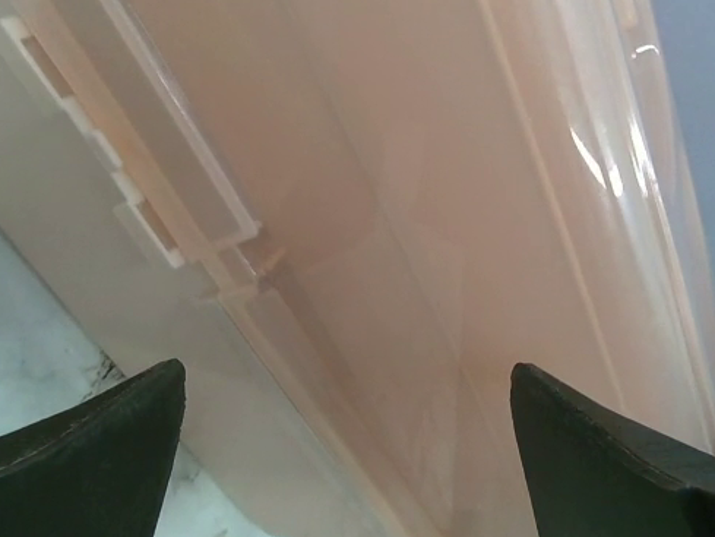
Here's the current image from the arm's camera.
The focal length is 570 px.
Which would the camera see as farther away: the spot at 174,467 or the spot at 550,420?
the spot at 174,467

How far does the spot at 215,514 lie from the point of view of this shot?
roughly 27.3 centimetres

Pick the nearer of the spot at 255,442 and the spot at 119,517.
the spot at 119,517

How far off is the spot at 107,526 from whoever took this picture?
roughly 10.3 centimetres

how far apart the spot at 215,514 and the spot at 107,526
roughly 18.5 centimetres

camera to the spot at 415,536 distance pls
roughly 19.3 centimetres

